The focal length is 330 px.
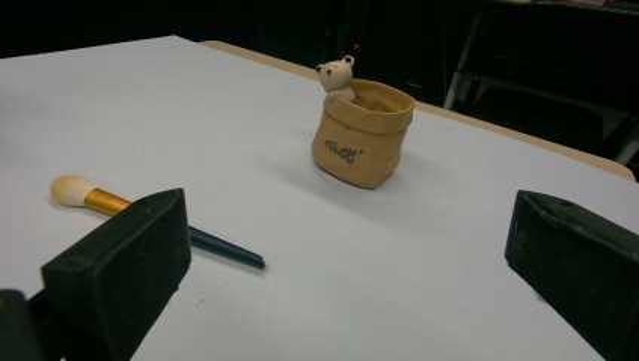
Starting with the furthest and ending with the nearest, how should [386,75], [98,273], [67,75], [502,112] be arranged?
[386,75]
[502,112]
[67,75]
[98,273]

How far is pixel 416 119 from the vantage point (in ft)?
1.436

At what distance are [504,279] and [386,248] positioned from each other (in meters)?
0.085

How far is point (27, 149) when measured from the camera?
0.302 m

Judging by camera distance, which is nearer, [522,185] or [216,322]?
[216,322]

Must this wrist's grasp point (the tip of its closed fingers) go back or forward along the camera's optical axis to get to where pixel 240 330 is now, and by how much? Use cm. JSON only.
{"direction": "forward", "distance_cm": 7.2}

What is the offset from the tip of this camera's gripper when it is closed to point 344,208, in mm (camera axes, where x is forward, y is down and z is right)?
(166, 18, 13)

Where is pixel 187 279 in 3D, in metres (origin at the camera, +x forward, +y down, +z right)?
(0.208, 0.063, -0.083)

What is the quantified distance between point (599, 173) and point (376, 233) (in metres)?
0.298

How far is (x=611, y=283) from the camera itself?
0.062m

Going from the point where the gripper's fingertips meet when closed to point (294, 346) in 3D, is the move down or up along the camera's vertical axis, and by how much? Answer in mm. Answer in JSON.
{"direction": "down", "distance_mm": 85}

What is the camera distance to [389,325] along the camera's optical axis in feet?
0.641

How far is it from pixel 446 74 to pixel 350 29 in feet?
2.162

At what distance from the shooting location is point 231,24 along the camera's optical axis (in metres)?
1.535

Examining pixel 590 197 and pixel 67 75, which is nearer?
pixel 590 197

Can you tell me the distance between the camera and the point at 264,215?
261mm

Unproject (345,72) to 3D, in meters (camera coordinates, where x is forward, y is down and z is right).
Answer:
(0.265, -0.087, 0.022)

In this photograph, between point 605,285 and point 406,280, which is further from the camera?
point 406,280

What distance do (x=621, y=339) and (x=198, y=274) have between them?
0.670ft

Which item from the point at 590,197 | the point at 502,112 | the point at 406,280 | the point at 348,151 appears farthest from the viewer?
the point at 502,112

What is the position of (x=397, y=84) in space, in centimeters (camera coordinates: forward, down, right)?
(209.1, -60.8, 50.0)

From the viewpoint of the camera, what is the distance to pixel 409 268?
0.232 meters

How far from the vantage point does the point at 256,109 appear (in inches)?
16.52

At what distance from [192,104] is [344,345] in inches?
13.64

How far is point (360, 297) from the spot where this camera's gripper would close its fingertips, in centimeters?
12.0

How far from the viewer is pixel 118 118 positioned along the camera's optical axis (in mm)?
368

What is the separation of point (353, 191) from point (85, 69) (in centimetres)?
44.3
